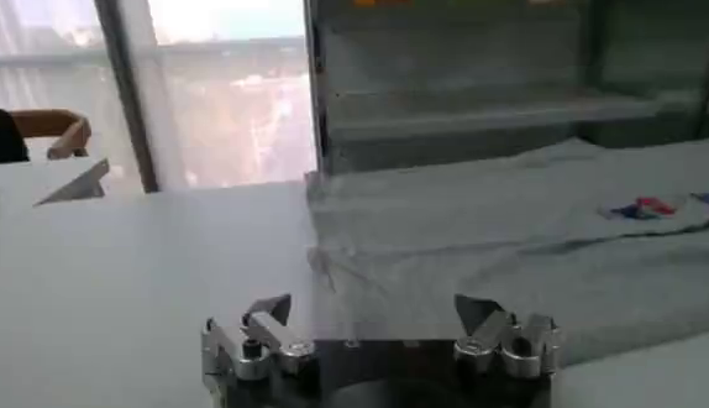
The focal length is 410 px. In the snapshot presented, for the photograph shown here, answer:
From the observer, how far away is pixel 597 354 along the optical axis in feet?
0.719

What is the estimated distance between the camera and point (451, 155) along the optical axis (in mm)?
1442

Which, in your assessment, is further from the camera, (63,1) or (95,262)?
(63,1)

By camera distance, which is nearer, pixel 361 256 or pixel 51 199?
pixel 361 256

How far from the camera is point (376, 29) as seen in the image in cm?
128.1

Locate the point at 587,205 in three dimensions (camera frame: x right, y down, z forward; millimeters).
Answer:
(220, 2, 386)

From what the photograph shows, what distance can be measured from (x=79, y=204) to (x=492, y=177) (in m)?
0.468

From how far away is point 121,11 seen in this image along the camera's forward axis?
1.404 m

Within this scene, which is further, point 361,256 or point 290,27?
point 290,27

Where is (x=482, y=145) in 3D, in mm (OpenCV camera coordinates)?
(448, -206, 1436)

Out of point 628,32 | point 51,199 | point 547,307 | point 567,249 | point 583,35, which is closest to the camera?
point 547,307

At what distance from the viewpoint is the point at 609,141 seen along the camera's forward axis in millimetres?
1327

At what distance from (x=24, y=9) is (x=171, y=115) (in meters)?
0.580

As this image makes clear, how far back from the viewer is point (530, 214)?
37.7 centimetres

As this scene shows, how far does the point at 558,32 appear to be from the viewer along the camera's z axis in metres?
1.348

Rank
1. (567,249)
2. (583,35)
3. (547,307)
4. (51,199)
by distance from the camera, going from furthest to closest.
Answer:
1. (583,35)
2. (51,199)
3. (567,249)
4. (547,307)

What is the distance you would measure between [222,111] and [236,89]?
10.1cm

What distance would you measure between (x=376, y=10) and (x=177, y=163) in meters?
0.957

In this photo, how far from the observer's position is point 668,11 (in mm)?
1063

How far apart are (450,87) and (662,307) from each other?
1223mm

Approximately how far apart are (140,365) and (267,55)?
1.409 meters

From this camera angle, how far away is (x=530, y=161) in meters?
0.508

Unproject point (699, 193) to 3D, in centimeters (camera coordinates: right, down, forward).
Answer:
(33.6, -1.0, 39.7)
